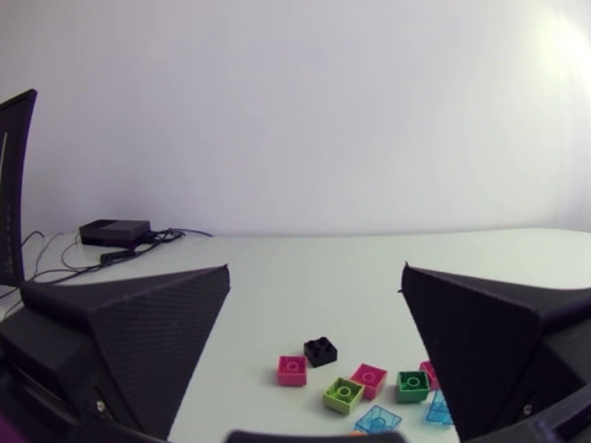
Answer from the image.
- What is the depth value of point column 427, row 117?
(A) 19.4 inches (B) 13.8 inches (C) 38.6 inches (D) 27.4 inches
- D
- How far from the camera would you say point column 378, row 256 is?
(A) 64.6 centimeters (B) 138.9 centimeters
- A
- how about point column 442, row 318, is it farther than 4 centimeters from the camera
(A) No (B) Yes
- B
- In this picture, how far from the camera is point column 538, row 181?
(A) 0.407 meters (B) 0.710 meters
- B
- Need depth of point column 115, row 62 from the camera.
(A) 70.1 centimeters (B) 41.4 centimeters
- A
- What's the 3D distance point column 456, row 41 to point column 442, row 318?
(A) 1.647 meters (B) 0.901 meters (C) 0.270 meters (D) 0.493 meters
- B
